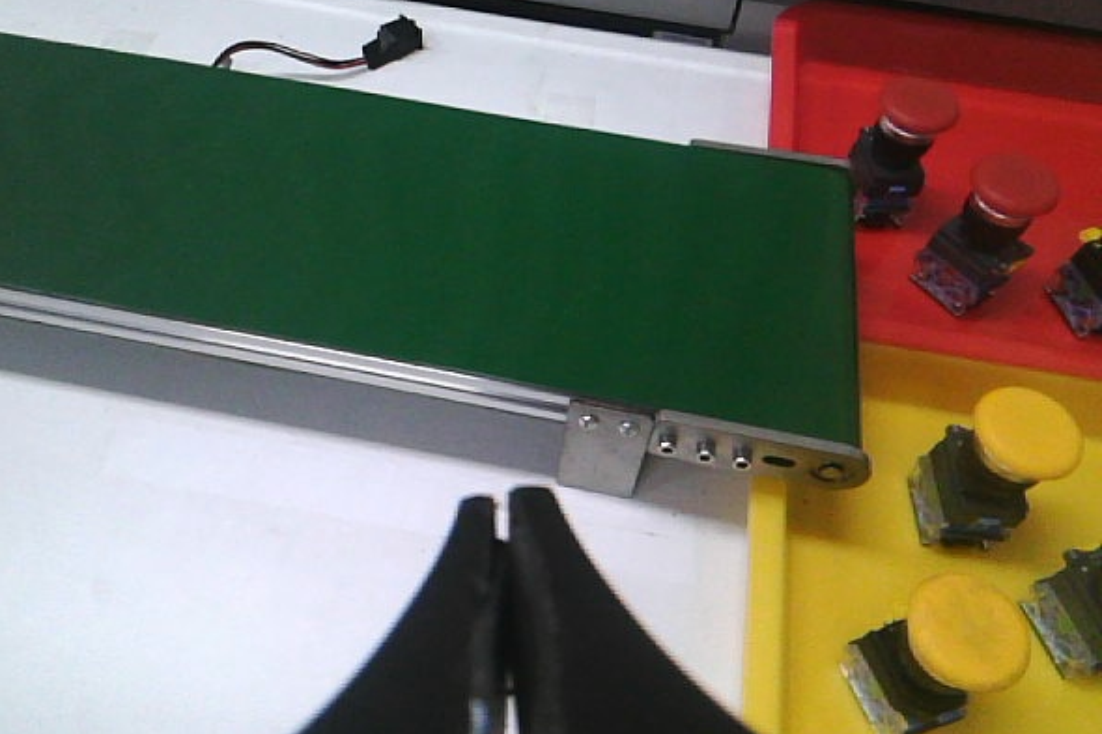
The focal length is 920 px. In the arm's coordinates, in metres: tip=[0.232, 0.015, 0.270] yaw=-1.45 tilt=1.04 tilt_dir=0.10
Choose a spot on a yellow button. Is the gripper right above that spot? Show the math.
Yellow button: pixel (966, 632)
Going straight down, the gripper lands: below the picture
Gap right in the picture: about 0.150 m
Gap up in the picture: about 0.057 m
Picture right, in the arm's axes = (cos(yaw), sin(yaw)) = (cos(-1.45), sin(-1.45)) = (0.121, -0.993)
Picture up, in the arm's axes = (-sin(yaw), cos(yaw)) = (0.993, 0.121)
Move = gap right * picture right + gap up * picture up = 0.150 * (0.121, -0.993) + 0.057 * (0.993, 0.121) = (0.075, -0.142) m
Target = tip + move = (0.232, 0.015) + (0.075, -0.142) = (0.307, -0.127) m
Distance to move = sqrt(0.075^2 + (-0.142)^2) = 0.161 m
Lined up (within 0.02 m)? 0.161 >= 0.02, so no
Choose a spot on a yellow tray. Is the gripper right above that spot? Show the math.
Yellow tray: pixel (837, 559)
Going straight down, the gripper lands: below the picture
Gap right in the picture: about 0.145 m
Gap up in the picture: about 0.114 m
Picture right, in the arm's axes = (cos(yaw), sin(yaw)) = (cos(-1.45), sin(-1.45)) = (0.121, -0.993)
Picture up, in the arm's axes = (-sin(yaw), cos(yaw)) = (0.993, 0.121)
Move = gap right * picture right + gap up * picture up = 0.145 * (0.121, -0.993) + 0.114 * (0.993, 0.121) = (0.131, -0.130) m
Target = tip + move = (0.232, 0.015) + (0.131, -0.130) = (0.363, -0.115) m
Distance to move = sqrt(0.131^2 + (-0.130)^2) = 0.185 m
Lined up (within 0.02 m)? 0.185 >= 0.02, so no
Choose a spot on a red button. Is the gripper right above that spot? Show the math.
Red button: pixel (921, 109)
Going straight down, the gripper lands: below the picture
Gap right in the picture: about 0.204 m
Gap up in the picture: about 0.307 m
Picture right, in the arm's axes = (cos(yaw), sin(yaw)) = (cos(-1.45), sin(-1.45)) = (0.121, -0.993)
Picture up, in the arm's axes = (-sin(yaw), cos(yaw)) = (0.993, 0.121)
Move = gap right * picture right + gap up * picture up = 0.204 * (0.121, -0.993) + 0.307 * (0.993, 0.121) = (0.330, -0.165) m
Target = tip + move = (0.232, 0.015) + (0.330, -0.165) = (0.562, -0.150) m
Distance to move = sqrt(0.330^2 + (-0.165)^2) = 0.369 m
Lined up (within 0.02 m)? 0.369 >= 0.02, so no
